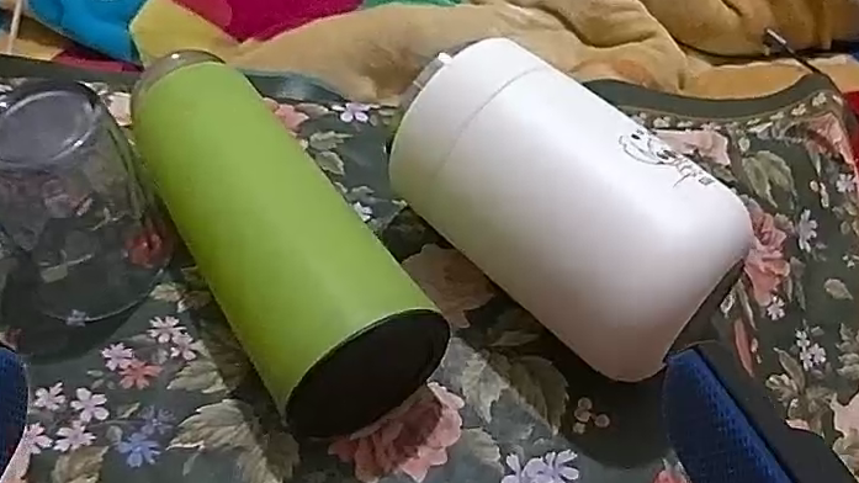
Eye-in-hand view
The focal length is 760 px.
For someone opposite the camera, to bring the lime green bottle @ x=344, y=336 closer to the white bottle @ x=597, y=226, should I say move it to your left or right?
A: right B: left
-> B
A crop window starts centred on the image; to bring it closer to the white bottle @ x=597, y=226, should it slide right or left?
A: right B: left
-> A
Once the picture is rotated 180 degrees, which would have the smaller top-origin y pixel value, the white bottle @ x=597, y=226 or the lime green bottle @ x=344, y=336?
A: the white bottle B: the lime green bottle
-> B
